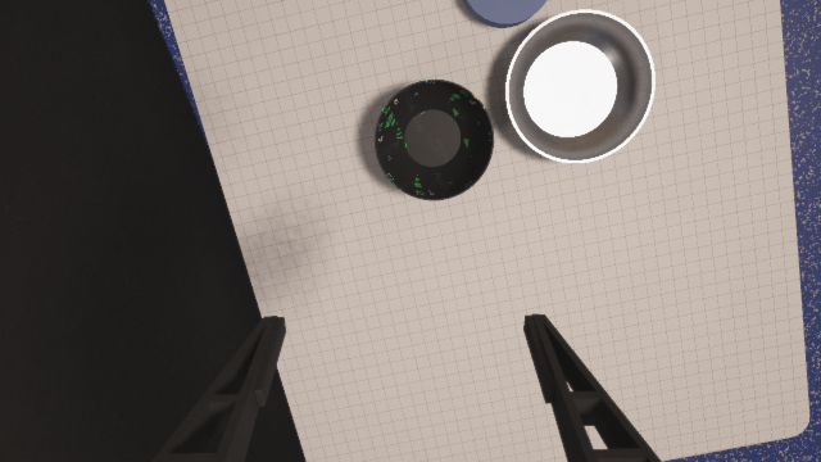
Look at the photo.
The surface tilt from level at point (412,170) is 52 degrees.
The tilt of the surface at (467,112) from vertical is 31 degrees.
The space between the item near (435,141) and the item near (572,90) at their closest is 1.6 centimeters.
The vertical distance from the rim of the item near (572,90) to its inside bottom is 2.5 centimeters.
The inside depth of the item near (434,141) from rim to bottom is 4.2 centimeters.
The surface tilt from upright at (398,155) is 37 degrees.
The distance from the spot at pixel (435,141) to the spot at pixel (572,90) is 10.9 centimeters.
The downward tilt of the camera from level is 77 degrees.
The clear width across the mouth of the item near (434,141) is 8.2 centimeters.
